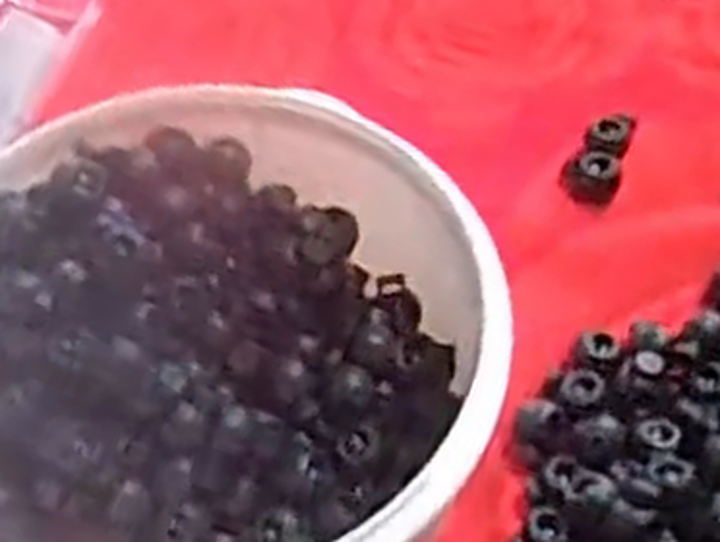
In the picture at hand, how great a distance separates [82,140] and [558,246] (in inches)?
6.24

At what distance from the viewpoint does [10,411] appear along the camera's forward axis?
382 millimetres

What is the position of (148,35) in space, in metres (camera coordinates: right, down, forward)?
(-0.079, -0.088, 0.532)

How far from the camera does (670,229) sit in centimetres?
47.0

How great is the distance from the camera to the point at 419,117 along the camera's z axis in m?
0.503

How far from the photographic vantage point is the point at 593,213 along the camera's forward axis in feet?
1.565

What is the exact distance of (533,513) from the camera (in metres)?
0.408

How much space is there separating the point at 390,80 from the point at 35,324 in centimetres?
18.4

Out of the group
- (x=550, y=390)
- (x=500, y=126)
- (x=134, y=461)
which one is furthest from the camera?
(x=500, y=126)

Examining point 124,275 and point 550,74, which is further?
point 550,74

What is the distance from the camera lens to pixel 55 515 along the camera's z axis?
37.4cm

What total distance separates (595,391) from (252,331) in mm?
104

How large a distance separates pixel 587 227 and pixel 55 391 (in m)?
0.189

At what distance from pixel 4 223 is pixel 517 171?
177mm

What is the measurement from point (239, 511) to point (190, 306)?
0.193 ft

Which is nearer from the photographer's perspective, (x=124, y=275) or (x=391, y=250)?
(x=124, y=275)

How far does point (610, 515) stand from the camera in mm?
391

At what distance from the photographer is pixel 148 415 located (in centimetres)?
37.9

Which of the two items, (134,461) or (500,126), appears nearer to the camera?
(134,461)

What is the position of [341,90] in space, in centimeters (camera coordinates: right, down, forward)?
(-0.7, -6.5, 51.2)

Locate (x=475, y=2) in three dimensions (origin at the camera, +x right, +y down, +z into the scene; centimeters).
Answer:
(4.3, -10.1, 54.2)

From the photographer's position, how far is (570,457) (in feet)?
1.361

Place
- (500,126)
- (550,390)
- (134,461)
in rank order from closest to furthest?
(134,461) < (550,390) < (500,126)
